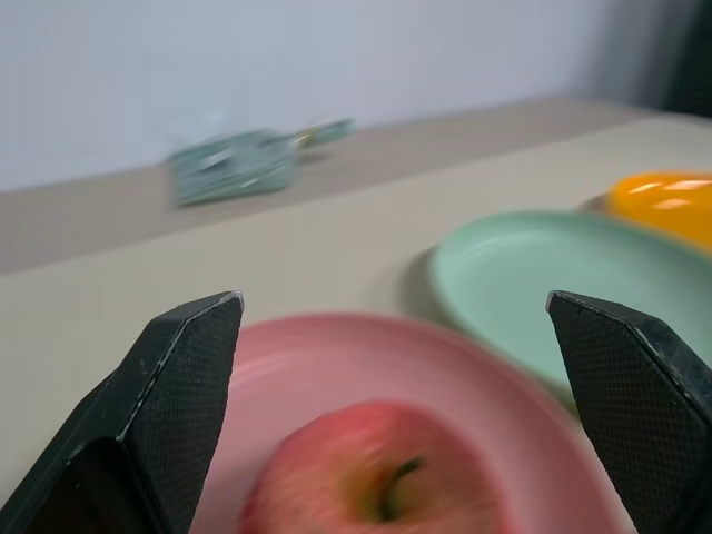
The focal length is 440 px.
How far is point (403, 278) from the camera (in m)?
0.29
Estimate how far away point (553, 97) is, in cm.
86.4
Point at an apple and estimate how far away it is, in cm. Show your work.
Pixel: (376, 466)
Endpoints: (266, 467), (484, 467)
Size in pixels = 484 − 266 = 218 px
Physical size ≈ 6.1 cm
Depth = focal length × physical size / size in pixels = 440 × 6.1 / 218 = 12.3 cm
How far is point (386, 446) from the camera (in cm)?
12.8
